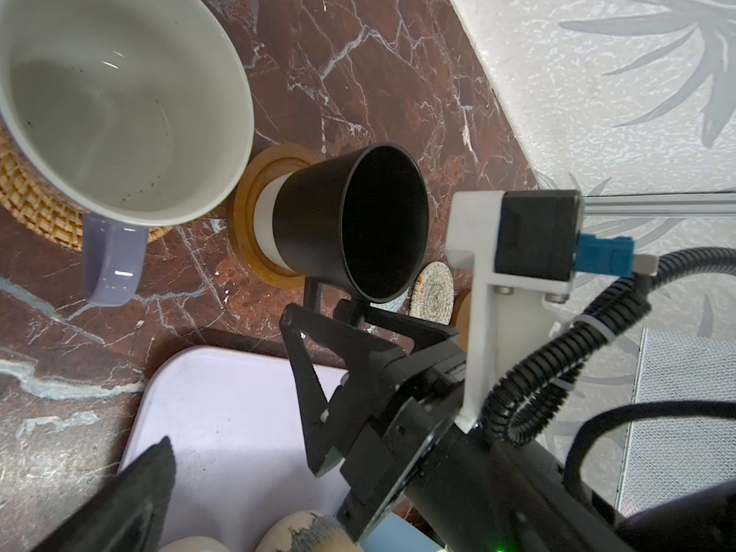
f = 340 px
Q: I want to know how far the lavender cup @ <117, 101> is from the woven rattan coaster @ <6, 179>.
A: The distance of the lavender cup @ <117, 101> from the woven rattan coaster @ <6, 179> is about 65 millimetres.
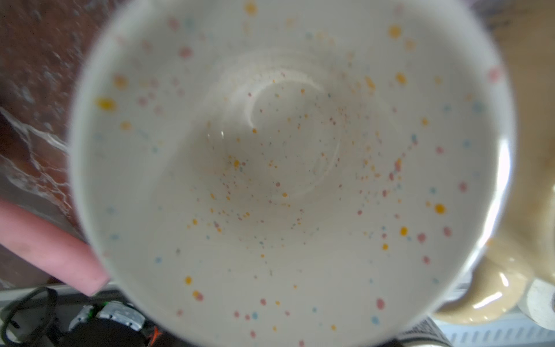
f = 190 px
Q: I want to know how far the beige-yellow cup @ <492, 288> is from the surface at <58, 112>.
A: The distance of the beige-yellow cup @ <492, 288> from the surface at <58, 112> is about 241 millimetres.
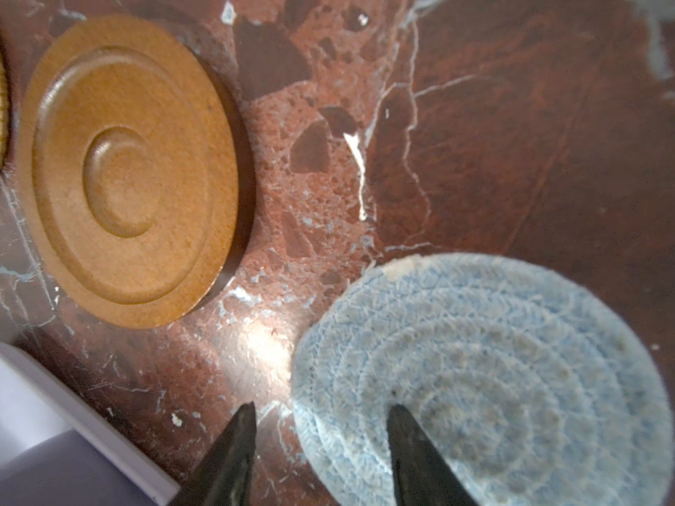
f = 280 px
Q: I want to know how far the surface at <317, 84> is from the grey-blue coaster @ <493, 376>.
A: The distance of the surface at <317, 84> from the grey-blue coaster @ <493, 376> is about 102 millimetres.
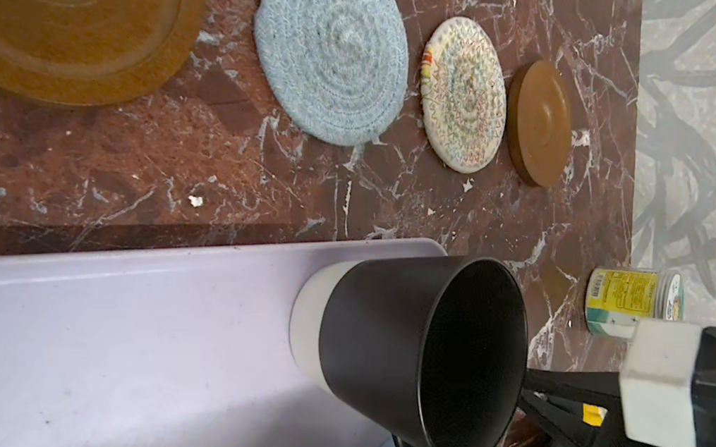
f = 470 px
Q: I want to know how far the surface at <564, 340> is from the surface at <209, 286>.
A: The distance of the surface at <564, 340> from the surface at <209, 286> is about 414 millimetres.
